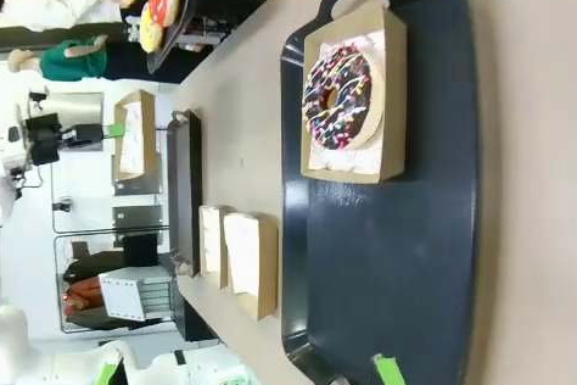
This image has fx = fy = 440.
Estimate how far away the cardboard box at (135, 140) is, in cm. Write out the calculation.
True size: about 14.4 cm
Endpoints: (135, 91), (135, 177)
Apparent size = 177 - 91 = 86 px
Depth = focal length * true size / apparent size = 440 * 14.4 / 86 = 73.7 cm
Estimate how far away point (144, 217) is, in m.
4.404
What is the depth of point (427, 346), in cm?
33.0
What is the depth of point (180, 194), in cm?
109.6
